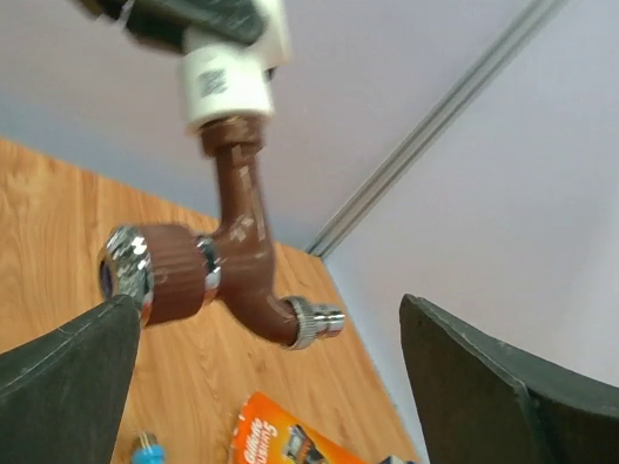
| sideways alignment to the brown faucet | Left: 3cm |
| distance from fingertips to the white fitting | 10cm |
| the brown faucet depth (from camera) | 18cm |
